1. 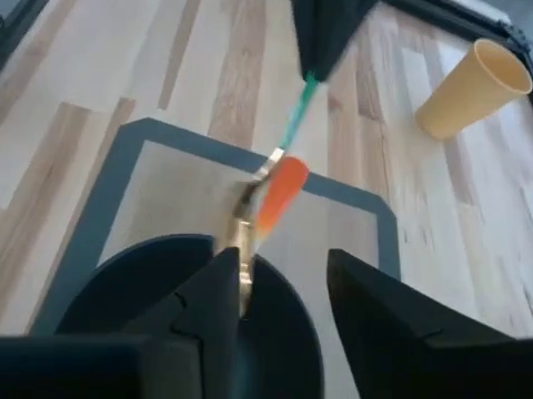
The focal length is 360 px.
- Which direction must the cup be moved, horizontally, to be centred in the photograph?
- left
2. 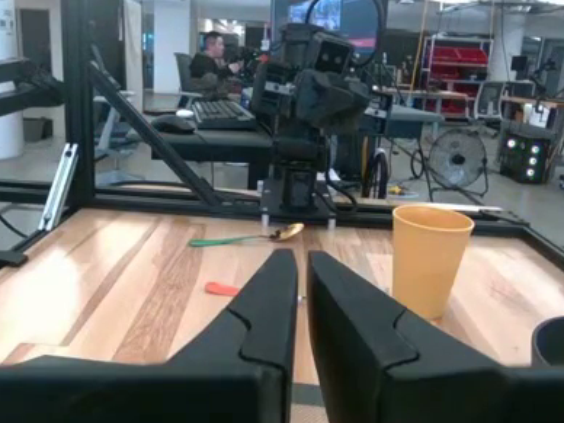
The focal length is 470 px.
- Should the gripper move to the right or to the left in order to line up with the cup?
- right
